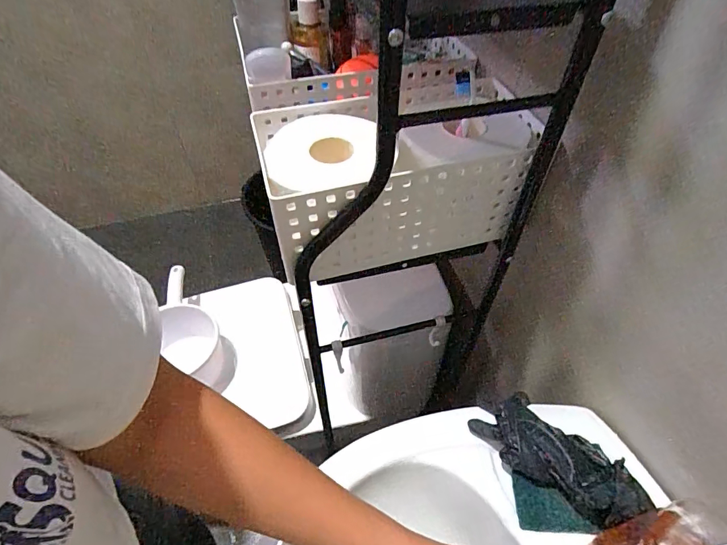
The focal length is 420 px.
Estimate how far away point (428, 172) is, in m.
0.407
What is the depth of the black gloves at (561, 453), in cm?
37.3
